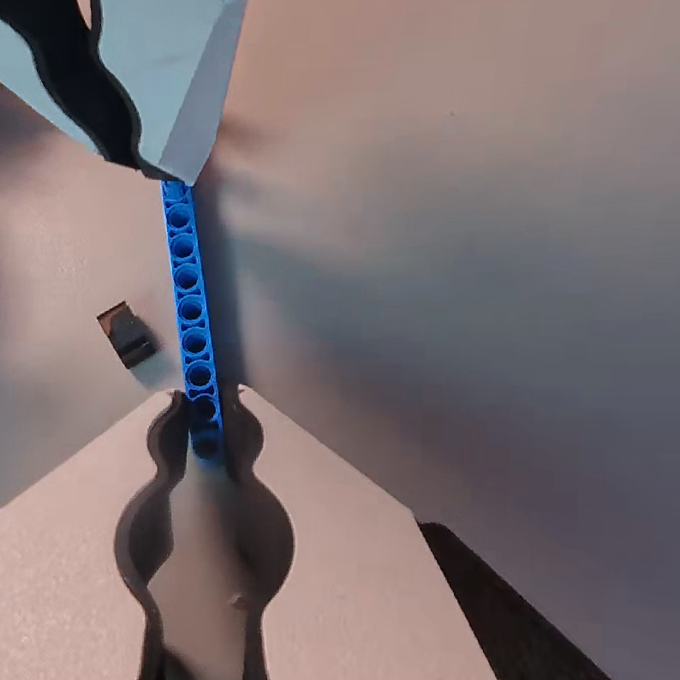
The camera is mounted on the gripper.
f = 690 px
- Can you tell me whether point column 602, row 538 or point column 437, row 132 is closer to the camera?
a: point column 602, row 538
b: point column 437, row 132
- a: point column 602, row 538
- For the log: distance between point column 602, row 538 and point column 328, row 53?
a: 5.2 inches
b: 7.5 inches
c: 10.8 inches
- a: 5.2 inches
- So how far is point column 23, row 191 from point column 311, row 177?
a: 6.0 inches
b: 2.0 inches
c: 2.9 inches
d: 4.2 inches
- c: 2.9 inches
